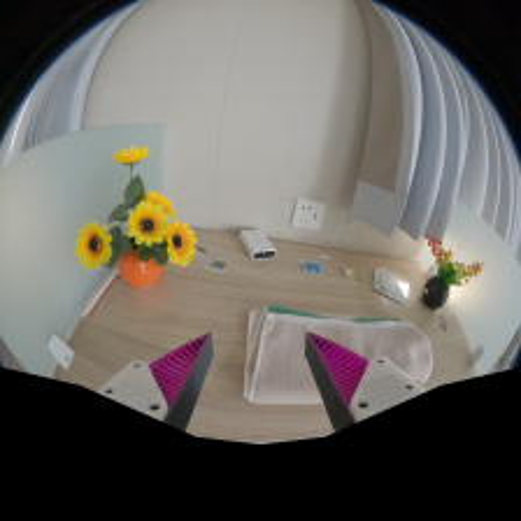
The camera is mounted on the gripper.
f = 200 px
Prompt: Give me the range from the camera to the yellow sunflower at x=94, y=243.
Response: 21.4 cm

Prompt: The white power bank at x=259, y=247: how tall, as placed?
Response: 2.9 cm

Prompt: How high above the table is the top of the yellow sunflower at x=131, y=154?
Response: 27.2 cm

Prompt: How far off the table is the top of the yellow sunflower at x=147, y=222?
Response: 19.1 cm

